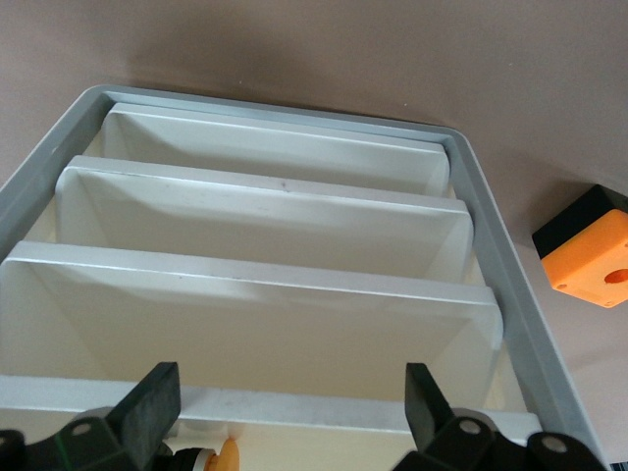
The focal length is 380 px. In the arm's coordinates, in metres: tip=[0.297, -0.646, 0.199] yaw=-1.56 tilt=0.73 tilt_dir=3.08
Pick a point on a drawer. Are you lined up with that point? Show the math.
Drawer: pixel (324, 410)
Going straight down, the gripper lands at: (293, 383)
Error right in the picture: about 0.014 m
Error up in the picture: about 0.005 m (measured parallel to the ground, though from here the point appears below the landing spot)
Picture right, in the arm's axes = (cos(yaw), sin(yaw)) = (cos(-1.56), sin(-1.56)) = (0.011, -1.000)
Picture up, in the arm's axes = (-sin(yaw), cos(yaw)) = (1.000, 0.011)
Move = error right * picture right + error up * picture up = 0.014 * (0.011, -1.000) + 0.005 * (1.000, 0.011) = (0.005, -0.014) m
Target = tip + move = (0.297, -0.646) + (0.005, -0.014) = (0.302, -0.660) m
Distance to move = sqrt(0.005^2 + (-0.014)^2) = 0.015 m
Lined up (within 0.02 m)? 0.015 < 0.02, so yes
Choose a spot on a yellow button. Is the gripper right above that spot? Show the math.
Yellow button: pixel (229, 457)
Going straight down, the gripper lands at: (293, 383)
Error right in the picture: about -0.027 m
Error up in the picture: about -0.025 m
Picture right, in the arm's axes = (cos(yaw), sin(yaw)) = (cos(-1.56), sin(-1.56)) = (0.011, -1.000)
Picture up, in the arm's axes = (-sin(yaw), cos(yaw)) = (1.000, 0.011)
Move = error right * picture right + error up * picture up = -0.027 * (0.011, -1.000) + (-0.025) * (1.000, 0.011) = (-0.025, 0.027) m
Target = tip + move = (0.297, -0.646) + (-0.025, 0.027) = (0.272, -0.619) m
Distance to move = sqrt((-0.025)^2 + 0.027^2) = 0.037 m
Lined up (within 0.02 m)? 0.037 >= 0.02, so no
